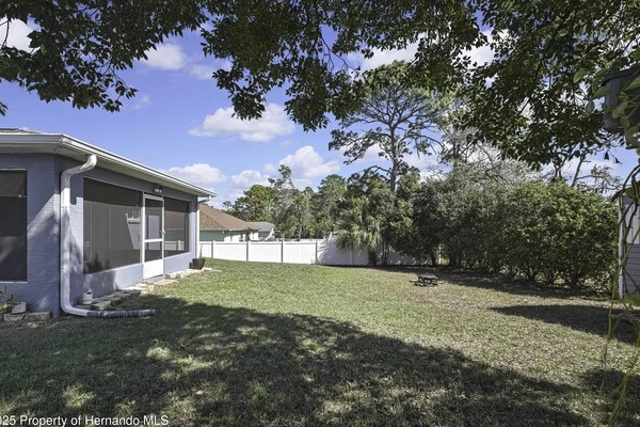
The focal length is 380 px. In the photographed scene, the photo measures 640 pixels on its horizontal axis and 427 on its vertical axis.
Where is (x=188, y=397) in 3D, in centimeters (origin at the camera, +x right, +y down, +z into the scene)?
(-113, 158, 321)

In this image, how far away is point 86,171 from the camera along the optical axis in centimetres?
635

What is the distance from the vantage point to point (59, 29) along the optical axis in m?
3.45

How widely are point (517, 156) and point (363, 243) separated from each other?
13823 mm

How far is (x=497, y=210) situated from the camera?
1271cm

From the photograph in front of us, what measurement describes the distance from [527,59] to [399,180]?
48.0 ft

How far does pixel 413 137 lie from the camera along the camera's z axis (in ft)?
74.6

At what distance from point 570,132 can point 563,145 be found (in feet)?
0.48

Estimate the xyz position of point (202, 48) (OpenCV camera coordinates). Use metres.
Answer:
(-1.46, -2.04, 4.64)

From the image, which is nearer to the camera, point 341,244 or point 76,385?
point 76,385

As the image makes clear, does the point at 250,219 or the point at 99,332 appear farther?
the point at 250,219

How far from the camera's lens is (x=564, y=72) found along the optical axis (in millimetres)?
4250

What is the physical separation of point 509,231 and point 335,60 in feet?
29.0

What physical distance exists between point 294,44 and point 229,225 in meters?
23.7

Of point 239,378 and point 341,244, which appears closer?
point 239,378

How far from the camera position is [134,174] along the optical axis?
8.06 meters

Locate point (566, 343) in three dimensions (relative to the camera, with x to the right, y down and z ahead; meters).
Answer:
(3.45, 1.81, 5.26)

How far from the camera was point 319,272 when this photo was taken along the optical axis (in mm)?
13406

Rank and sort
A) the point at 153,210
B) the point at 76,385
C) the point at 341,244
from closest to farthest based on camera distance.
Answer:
the point at 76,385 < the point at 153,210 < the point at 341,244

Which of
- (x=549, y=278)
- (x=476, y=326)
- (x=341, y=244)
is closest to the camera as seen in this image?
(x=476, y=326)

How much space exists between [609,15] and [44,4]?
18.7 ft

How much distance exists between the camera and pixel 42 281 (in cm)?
574

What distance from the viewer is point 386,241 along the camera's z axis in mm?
18212
